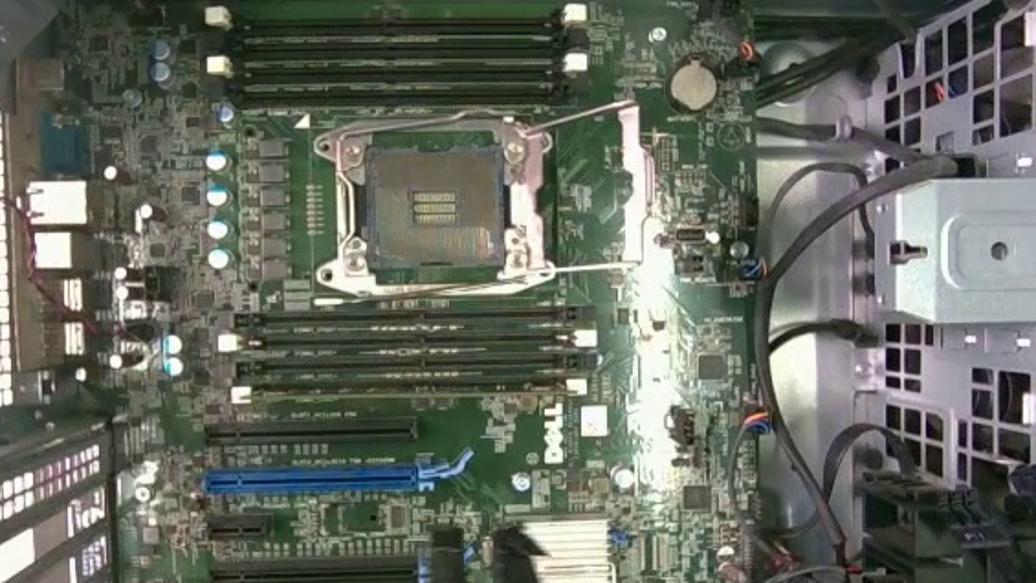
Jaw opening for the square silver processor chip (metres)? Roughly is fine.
0.06
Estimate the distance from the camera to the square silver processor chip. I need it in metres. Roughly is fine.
0.31
